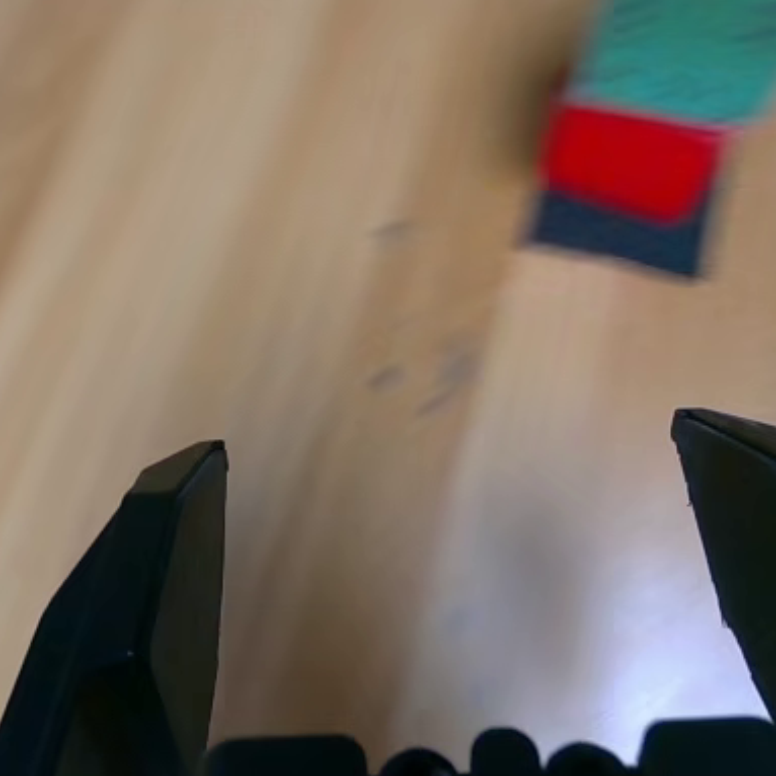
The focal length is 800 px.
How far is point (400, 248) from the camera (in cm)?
22.1
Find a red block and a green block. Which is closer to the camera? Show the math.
Red block: pixel (649, 169), depth ≈ 19.8 cm
Green block: pixel (700, 41), depth ≈ 15.5 cm
Compare the depths: 15.5 < 19.8
Answer: green block
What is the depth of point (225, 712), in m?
0.191
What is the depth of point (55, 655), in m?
0.078
